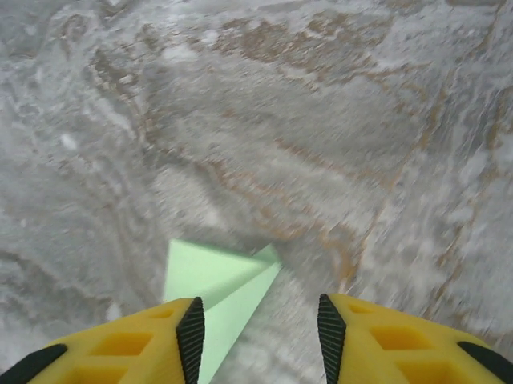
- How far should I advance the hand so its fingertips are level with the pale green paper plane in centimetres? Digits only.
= 8.4
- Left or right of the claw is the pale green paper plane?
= left
